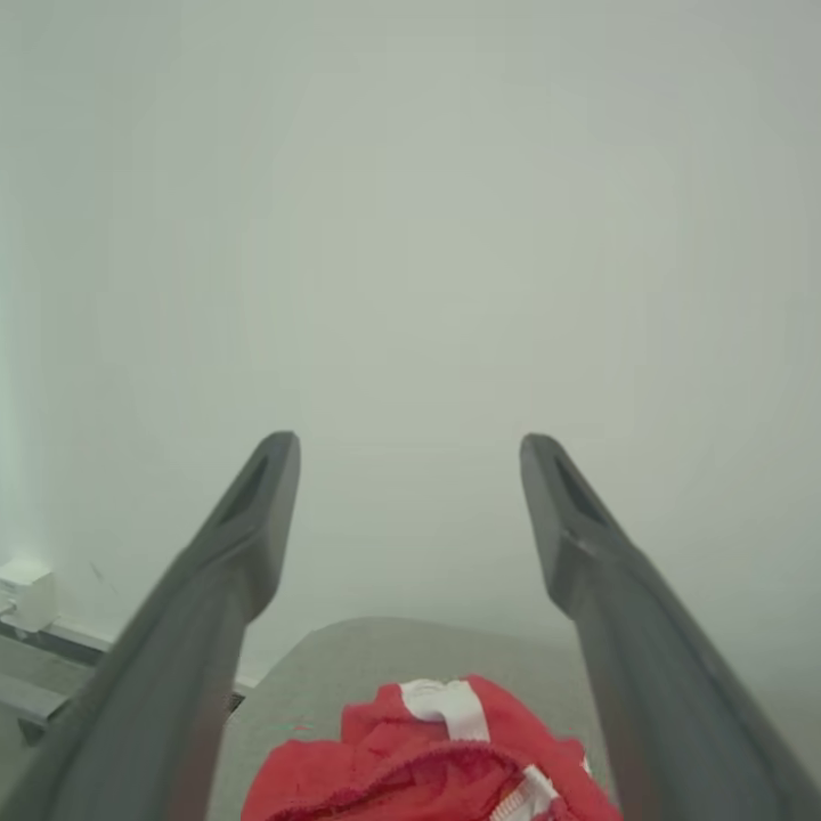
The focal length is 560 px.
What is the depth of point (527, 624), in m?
0.578
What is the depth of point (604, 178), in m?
0.481
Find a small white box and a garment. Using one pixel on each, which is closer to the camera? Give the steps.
Small white box: at (24, 588), depth ≈ 81.6 cm
Garment: at (445, 754), depth ≈ 25.9 cm
Compare the depths: 25.9 < 81.6
Closer: garment
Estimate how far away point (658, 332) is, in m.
0.488
